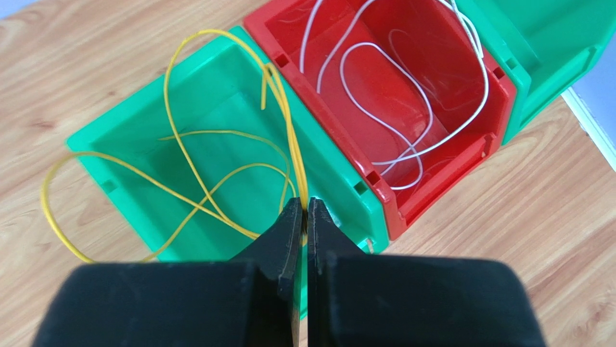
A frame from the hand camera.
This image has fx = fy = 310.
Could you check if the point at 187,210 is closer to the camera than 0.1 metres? No.
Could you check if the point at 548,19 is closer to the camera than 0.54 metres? Yes.
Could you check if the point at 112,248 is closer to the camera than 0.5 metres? Yes.
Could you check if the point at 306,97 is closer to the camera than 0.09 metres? No.
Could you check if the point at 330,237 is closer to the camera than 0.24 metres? Yes.
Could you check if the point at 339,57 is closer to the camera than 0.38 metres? Yes.
